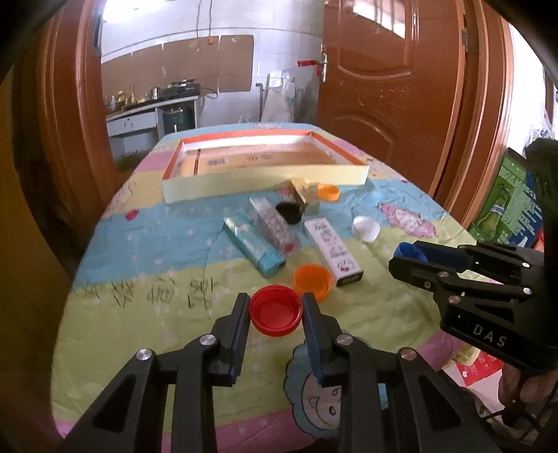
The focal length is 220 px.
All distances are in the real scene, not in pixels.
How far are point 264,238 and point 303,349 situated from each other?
0.10 metres

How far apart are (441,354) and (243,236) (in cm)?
20.2

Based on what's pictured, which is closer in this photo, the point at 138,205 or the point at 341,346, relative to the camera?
the point at 341,346

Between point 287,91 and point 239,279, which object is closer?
point 239,279

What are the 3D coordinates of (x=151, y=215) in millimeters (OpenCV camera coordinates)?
(-152, -35, 226)

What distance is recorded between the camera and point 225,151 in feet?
1.28

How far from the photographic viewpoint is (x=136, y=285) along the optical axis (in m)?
0.15

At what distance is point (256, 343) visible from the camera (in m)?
0.13

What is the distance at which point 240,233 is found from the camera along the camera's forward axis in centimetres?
19.6

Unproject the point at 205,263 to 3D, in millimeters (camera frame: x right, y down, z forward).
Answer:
(-62, 17, 178)

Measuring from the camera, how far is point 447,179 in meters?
0.50

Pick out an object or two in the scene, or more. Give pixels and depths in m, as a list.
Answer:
- shallow open cardboard box (264, 181): 0.268 m
- patterned box (276, 224): 0.197 m
- gold box (303, 195): 0.243 m
- black cap (288, 212): 0.231 m
- red cap (276, 311): 0.114 m
- teal tube (252, 250): 0.182 m

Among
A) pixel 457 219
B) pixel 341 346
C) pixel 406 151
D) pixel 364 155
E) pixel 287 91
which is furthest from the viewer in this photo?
pixel 287 91

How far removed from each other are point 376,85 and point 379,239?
782mm

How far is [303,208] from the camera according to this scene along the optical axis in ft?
0.78

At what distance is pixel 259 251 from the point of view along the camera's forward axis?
7.07 inches

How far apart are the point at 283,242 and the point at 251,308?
0.08 meters

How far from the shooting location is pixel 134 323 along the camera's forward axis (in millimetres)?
125
